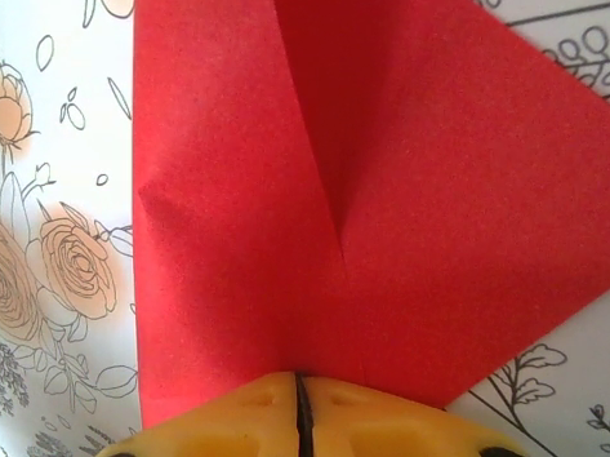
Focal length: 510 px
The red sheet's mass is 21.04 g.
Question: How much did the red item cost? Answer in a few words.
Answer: Can't tell from the photo.

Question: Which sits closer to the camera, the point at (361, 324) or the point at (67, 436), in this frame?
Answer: The point at (361, 324)

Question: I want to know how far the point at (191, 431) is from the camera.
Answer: 7.0 cm

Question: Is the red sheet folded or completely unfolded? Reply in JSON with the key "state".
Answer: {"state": "folded"}

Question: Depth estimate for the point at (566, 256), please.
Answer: 6.1 cm

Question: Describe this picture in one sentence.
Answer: A folded red sheet lies on a white surface printed with flowers and leaves, with yellow-orange gripper fingers at the bottom edge.

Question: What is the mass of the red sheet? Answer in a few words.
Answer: 21.04 g

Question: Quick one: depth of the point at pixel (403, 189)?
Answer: 6.8 cm

